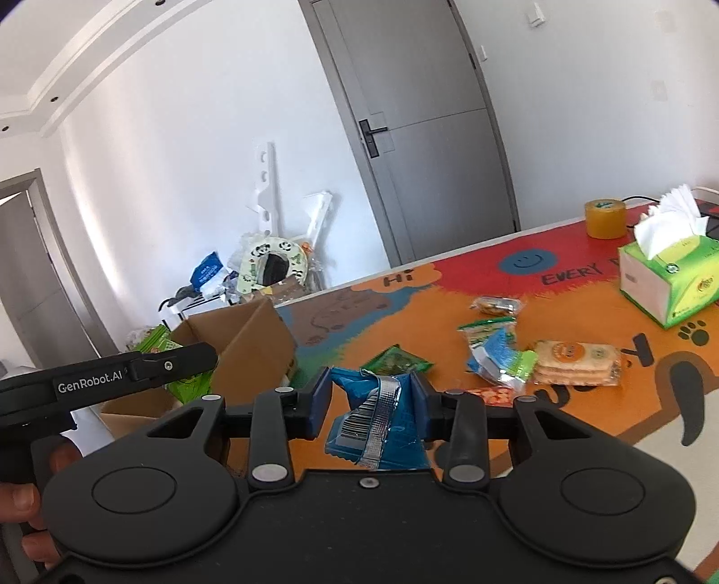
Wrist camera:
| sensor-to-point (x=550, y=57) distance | 0.851 m. |
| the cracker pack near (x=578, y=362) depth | 0.234 m. |
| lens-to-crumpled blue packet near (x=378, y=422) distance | 0.113 m. |
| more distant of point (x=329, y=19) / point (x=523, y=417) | Point (x=329, y=19). |
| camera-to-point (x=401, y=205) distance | 1.897 m. |
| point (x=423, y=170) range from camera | 1.814 m. |
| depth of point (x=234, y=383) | 0.278 m. |
